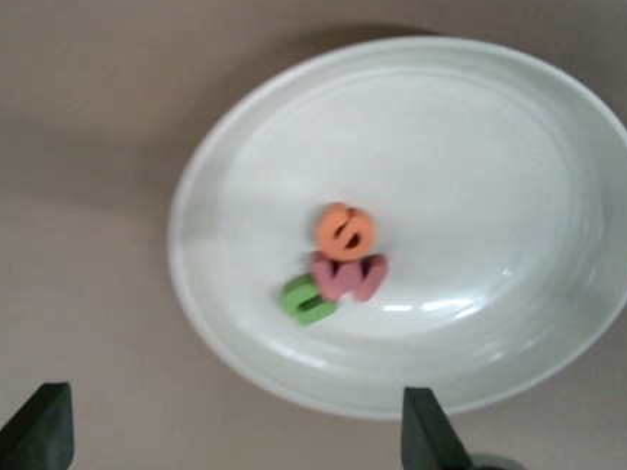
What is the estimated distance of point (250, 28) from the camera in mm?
210

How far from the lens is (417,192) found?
0.247 metres

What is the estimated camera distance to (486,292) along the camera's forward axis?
279 mm

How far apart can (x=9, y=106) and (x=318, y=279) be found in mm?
158

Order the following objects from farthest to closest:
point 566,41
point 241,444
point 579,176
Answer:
point 241,444
point 579,176
point 566,41

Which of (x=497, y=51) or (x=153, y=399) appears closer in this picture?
(x=497, y=51)

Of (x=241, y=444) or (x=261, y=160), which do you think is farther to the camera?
(x=241, y=444)

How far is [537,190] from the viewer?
24.4cm

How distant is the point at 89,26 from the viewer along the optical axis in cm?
21.1

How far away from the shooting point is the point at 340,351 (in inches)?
11.87

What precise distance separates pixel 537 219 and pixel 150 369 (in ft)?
0.730

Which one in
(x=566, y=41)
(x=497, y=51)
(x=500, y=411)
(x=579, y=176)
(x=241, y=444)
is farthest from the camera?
(x=241, y=444)

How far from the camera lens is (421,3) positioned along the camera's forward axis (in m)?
0.205

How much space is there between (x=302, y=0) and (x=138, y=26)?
65 millimetres

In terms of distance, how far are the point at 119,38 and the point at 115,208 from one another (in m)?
0.082

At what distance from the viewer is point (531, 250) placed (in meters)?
0.262

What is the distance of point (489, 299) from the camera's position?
0.923ft

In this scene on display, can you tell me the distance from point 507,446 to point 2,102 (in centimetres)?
33.4

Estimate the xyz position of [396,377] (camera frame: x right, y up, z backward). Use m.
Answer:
(0.043, -0.075, -0.305)

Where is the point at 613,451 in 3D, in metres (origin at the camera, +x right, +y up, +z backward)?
(0.178, -0.128, -0.353)

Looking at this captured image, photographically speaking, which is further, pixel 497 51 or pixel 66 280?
pixel 66 280

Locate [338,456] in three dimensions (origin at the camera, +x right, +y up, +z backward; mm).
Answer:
(15, -139, -365)

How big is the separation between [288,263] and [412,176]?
0.073 metres
